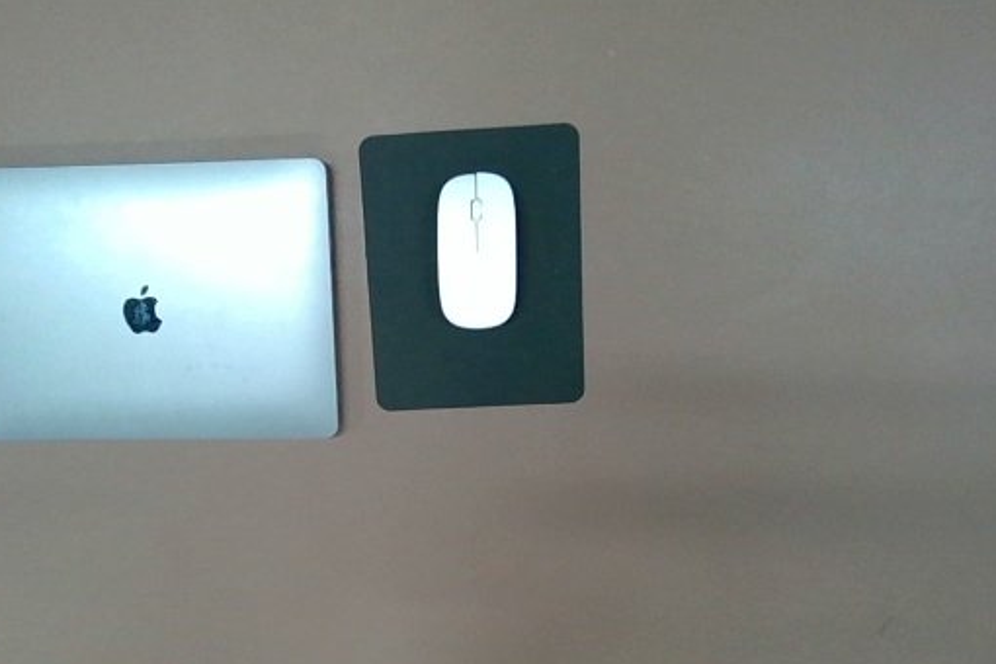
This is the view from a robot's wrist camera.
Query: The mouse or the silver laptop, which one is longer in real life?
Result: the silver laptop
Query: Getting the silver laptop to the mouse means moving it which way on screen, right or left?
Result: right
